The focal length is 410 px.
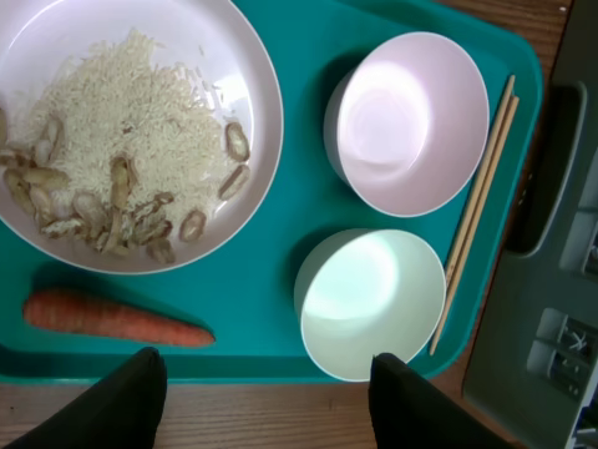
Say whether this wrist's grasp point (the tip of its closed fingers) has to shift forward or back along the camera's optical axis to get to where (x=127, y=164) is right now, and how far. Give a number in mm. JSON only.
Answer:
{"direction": "forward", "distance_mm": 143}

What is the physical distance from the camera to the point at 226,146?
271mm

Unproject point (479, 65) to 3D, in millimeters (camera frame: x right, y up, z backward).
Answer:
(145, 129, -338)

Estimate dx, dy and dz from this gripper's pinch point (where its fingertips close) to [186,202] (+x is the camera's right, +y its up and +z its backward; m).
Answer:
(-0.068, 0.049, -0.172)

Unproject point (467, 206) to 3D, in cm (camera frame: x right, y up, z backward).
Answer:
(14.7, 1.6, -36.6)

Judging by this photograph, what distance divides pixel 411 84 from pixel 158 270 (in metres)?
0.22

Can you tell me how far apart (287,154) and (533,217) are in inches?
9.61

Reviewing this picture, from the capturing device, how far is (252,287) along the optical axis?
311 mm

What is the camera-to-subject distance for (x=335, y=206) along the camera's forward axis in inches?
12.63

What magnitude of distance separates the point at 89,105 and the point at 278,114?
115mm

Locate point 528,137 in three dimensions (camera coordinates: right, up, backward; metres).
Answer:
(0.194, 0.074, -0.356)

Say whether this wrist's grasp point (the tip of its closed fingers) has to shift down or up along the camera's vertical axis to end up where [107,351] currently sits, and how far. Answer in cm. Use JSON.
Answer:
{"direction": "down", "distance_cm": 5.6}

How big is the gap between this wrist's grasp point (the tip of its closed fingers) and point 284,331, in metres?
0.24

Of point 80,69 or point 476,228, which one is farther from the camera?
point 476,228

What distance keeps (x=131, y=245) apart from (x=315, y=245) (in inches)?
5.49

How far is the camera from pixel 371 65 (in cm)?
28.1

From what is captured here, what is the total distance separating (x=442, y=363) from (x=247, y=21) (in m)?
0.33

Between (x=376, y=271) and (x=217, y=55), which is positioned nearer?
(x=217, y=55)

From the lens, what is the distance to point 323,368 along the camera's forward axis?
0.953 feet

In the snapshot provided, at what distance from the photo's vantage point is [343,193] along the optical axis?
321 mm

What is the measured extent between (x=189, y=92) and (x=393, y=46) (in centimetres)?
13.3

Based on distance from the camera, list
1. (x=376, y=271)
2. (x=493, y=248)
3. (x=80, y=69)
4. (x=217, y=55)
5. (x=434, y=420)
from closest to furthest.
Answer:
(x=434, y=420) < (x=80, y=69) < (x=217, y=55) < (x=376, y=271) < (x=493, y=248)

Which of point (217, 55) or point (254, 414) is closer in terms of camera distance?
point (217, 55)

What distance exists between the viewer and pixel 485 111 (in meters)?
0.29

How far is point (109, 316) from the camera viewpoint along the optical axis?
252 mm

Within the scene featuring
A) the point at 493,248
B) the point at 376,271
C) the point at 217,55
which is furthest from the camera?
the point at 493,248

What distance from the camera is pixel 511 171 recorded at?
1.187ft
